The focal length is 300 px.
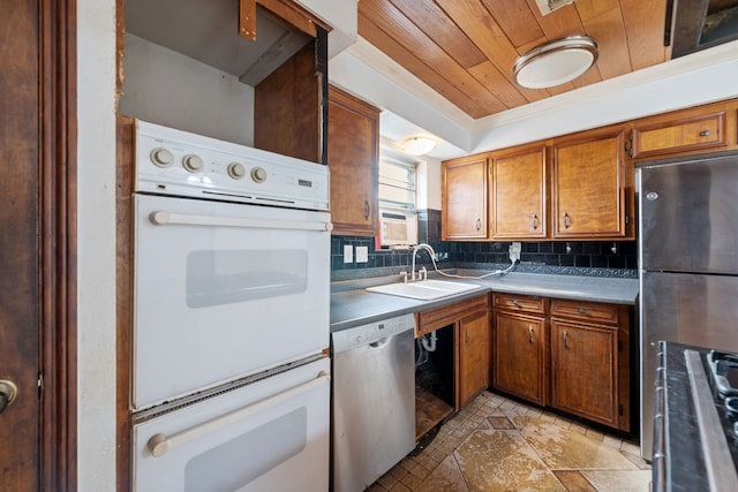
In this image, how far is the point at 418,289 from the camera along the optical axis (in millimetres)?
2186

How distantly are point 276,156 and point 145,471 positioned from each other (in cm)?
95

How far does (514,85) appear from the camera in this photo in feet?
6.84

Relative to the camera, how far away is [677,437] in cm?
51

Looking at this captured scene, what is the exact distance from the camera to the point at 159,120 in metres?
1.23

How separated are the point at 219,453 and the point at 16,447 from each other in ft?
1.41

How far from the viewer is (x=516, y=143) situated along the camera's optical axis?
2.47 m

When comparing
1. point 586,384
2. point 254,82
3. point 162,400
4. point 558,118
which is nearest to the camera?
point 162,400

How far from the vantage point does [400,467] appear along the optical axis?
1.61 meters

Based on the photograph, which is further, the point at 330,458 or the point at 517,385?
the point at 517,385

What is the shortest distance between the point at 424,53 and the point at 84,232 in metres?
1.81

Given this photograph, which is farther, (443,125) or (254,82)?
(443,125)

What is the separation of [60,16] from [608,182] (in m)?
2.76

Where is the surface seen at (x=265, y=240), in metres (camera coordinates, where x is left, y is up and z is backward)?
(0.34, 0.02, -0.97)

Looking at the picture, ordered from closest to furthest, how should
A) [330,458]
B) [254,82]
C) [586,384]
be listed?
[330,458]
[254,82]
[586,384]

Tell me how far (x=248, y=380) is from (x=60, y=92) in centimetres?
87

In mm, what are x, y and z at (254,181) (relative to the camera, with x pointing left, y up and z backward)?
(365, 206, -952)

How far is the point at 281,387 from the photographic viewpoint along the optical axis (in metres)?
1.02

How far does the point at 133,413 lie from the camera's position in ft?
2.46

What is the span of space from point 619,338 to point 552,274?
0.79 metres

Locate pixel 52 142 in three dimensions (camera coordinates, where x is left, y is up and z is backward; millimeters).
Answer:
(691, 227, -652)

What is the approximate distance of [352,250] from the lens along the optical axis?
6.97ft

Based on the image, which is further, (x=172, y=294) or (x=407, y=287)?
(x=407, y=287)
